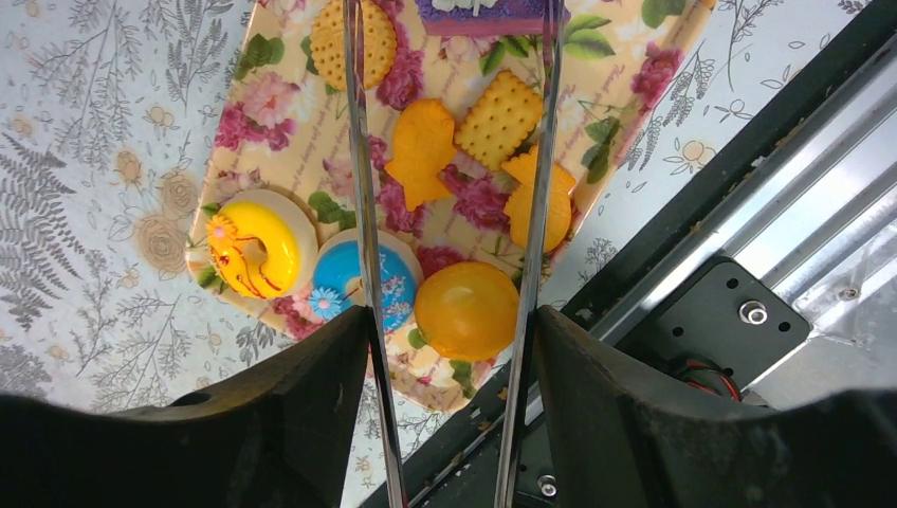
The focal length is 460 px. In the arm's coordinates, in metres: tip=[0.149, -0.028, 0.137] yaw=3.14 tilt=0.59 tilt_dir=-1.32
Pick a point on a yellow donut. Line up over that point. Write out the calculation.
Yellow donut: at (254, 246)
Spot straight below the gripper: (488, 225)
Error right in the image ≈ -0.138 m
Error up in the image ≈ -0.010 m
Image right, in the arm's axes = (cos(yaw), sin(yaw)) = (cos(3.14), sin(3.14)) = (-1.000, 0.002)
Image up, in the arm's axes = (-sin(yaw), cos(yaw)) = (-0.002, -1.000)
Move = error right × image right + error up × image up = -0.138 × (-1.000, 0.002) + (-0.010) × (-0.002, -1.000) = (0.138, 0.010) m
Goal = tip + move = (0.149, -0.028) + (0.138, 0.010) = (0.287, -0.018) m
Length of the move = √(0.138² + 0.010²) = 0.138 m
Lined up already (within 0.02 m)? 0.138 ≥ 0.02, so no
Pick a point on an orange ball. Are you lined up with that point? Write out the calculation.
Orange ball: at (469, 309)
Spot straight below the gripper: (488, 225)
Error right in the image ≈ -0.008 m
Error up in the image ≈ -0.042 m
Image right, in the arm's axes = (cos(yaw), sin(yaw)) = (cos(3.14), sin(3.14)) = (-1.000, 0.002)
Image up, in the arm's axes = (-sin(yaw), cos(yaw)) = (-0.002, -1.000)
Move = error right × image right + error up × image up = -0.008 × (-1.000, 0.002) + (-0.042) × (-0.002, -1.000) = (0.008, 0.042) m
Goal = tip + move = (0.149, -0.028) + (0.008, 0.042) = (0.157, 0.014) m
Length of the move = √(0.008² + 0.042²) = 0.043 m
Lined up (within 0.02 m)? 0.043 ≥ 0.02, so no
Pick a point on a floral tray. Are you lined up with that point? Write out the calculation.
Floral tray: at (624, 64)
Spot straight below the gripper: (488, 225)
Error right in the image ≈ 0.069 m
Error up in the image ≈ 0.088 m
Image right, in the arm's axes = (cos(yaw), sin(yaw)) = (cos(3.14), sin(3.14)) = (-1.000, 0.002)
Image up, in the arm's axes = (-sin(yaw), cos(yaw)) = (-0.002, -1.000)
Move = error right × image right + error up × image up = 0.069 × (-1.000, 0.002) + 0.088 × (-0.002, -1.000) = (-0.069, -0.088) m
Goal = tip + move = (0.149, -0.028) + (-0.069, -0.088) = (0.080, -0.116) m
Length of the move = √((-0.069)² + (-0.088)²) = 0.112 m
Lined up (within 0.02 m)? 0.112 ≥ 0.02, so no
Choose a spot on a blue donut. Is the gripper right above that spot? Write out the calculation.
Blue donut: at (344, 277)
Spot straight below the gripper: (488, 225)
Error right in the image ≈ -0.080 m
Error up in the image ≈ -0.025 m
Image right, in the arm's axes = (cos(yaw), sin(yaw)) = (cos(3.14), sin(3.14)) = (-1.000, 0.002)
Image up, in the arm's axes = (-sin(yaw), cos(yaw)) = (-0.002, -1.000)
Move = error right × image right + error up × image up = -0.080 × (-1.000, 0.002) + (-0.025) × (-0.002, -1.000) = (0.080, 0.025) m
Goal = tip + move = (0.149, -0.028) + (0.080, 0.025) = (0.229, -0.003) m
Length of the move = √(0.080² + 0.025²) = 0.084 m
Lined up (within 0.02 m)? 0.084 ≥ 0.02, so no
